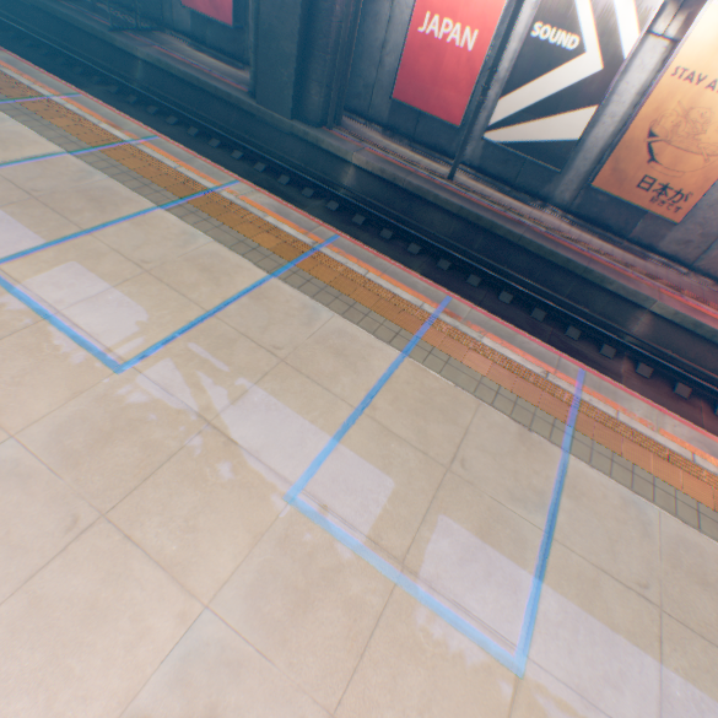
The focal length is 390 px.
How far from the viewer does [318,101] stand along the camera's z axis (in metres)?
12.9

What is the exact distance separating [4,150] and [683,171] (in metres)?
16.5

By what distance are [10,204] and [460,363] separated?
347 inches

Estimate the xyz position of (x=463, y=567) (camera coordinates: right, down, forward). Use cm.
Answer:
(126, 250, 477)

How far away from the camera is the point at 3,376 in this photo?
5.05 m

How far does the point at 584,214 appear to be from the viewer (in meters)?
12.7

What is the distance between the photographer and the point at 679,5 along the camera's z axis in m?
9.21

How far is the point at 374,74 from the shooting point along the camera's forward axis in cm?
1359

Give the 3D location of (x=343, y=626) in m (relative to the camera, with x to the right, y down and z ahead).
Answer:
(-0.16, 2.74, 4.11)

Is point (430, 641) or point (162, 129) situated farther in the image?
point (162, 129)

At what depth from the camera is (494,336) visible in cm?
794

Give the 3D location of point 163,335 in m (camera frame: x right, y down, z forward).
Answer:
(-2.99, -0.37, 6.04)

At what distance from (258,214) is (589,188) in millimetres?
10388

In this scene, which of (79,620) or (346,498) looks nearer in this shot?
(79,620)

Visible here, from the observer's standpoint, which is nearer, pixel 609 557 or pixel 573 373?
pixel 609 557

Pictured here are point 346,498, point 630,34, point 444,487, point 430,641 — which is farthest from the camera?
point 630,34

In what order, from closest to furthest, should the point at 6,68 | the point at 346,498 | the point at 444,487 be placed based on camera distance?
the point at 346,498
the point at 444,487
the point at 6,68

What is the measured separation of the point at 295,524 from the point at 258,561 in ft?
1.78

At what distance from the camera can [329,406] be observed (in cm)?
586

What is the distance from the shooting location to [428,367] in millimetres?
6918

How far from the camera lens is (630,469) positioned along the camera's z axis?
252 inches

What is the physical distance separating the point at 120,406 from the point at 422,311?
543cm

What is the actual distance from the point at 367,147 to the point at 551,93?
571 cm
